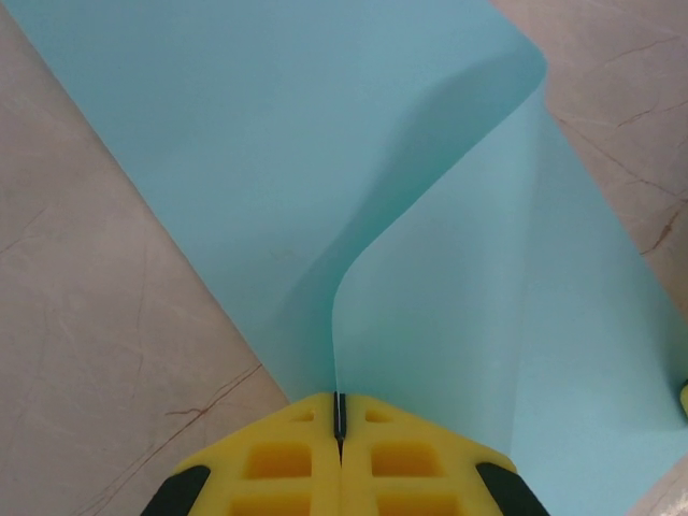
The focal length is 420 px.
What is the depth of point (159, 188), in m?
0.092
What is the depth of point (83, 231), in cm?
9.0
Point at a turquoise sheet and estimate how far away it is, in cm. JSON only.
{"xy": [357, 166], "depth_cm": 9.9}
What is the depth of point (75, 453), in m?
0.088
